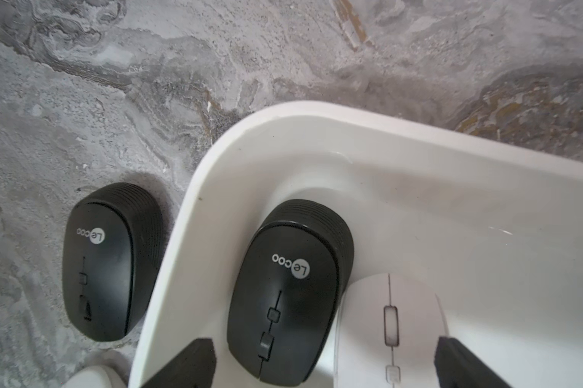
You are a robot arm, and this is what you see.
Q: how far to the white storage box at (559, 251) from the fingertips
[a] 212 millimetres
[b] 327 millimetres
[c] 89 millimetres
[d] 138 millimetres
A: d
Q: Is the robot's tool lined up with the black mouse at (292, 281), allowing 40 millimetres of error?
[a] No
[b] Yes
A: b
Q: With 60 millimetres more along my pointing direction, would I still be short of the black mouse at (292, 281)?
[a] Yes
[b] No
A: b
